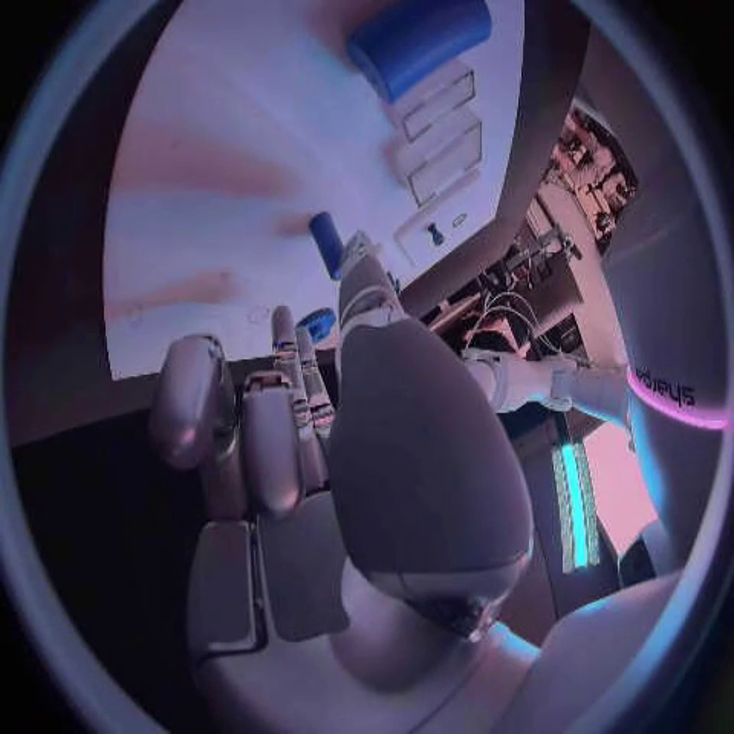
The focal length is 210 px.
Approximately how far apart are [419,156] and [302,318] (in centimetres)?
20.3

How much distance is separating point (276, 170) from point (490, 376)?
401 millimetres

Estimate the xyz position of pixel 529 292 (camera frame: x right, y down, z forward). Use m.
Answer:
(1.188, -0.417, 1.152)

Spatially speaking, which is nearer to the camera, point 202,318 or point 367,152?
point 367,152

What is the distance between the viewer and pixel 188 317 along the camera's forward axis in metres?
0.139

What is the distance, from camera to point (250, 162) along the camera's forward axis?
0.265 feet

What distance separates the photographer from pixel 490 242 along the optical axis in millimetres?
393

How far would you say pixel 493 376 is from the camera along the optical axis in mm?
349

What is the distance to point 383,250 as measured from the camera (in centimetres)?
22.2

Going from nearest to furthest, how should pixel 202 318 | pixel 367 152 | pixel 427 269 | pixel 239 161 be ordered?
pixel 239 161, pixel 367 152, pixel 202 318, pixel 427 269

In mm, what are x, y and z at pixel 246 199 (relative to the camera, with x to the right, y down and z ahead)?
(-70, -81, 98)

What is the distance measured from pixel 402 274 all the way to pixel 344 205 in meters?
0.179

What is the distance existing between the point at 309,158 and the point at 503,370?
0.421 m

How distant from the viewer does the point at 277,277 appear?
17.4cm

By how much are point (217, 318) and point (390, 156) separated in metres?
0.184

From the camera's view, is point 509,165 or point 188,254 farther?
point 509,165

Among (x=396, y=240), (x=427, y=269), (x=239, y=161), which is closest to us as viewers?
(x=239, y=161)

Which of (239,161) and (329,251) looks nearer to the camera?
(239,161)

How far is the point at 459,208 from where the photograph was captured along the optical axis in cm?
20.6

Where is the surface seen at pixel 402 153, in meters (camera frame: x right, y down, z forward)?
(0.029, -0.122, 0.117)

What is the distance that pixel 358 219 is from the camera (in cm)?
16.5

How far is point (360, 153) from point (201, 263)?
12.4cm

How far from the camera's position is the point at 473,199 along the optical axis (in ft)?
0.666
